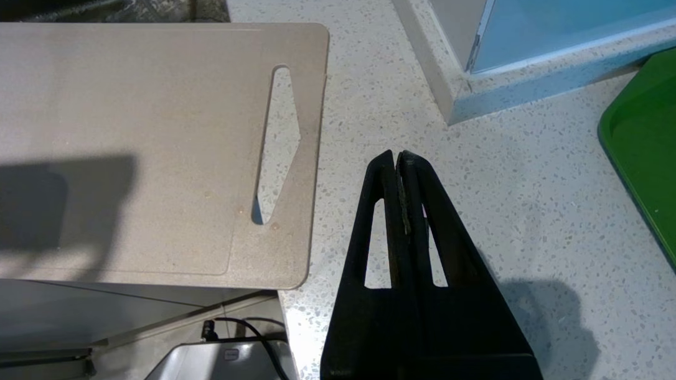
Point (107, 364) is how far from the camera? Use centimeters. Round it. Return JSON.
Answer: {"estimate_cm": 112}
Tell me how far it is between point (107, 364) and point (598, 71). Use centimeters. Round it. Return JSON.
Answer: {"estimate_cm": 129}
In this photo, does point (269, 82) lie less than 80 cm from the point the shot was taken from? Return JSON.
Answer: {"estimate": true}
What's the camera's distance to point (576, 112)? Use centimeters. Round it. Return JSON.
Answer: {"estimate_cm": 36}
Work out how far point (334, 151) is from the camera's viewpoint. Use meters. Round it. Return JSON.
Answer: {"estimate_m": 0.37}
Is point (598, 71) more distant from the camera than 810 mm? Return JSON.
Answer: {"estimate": false}
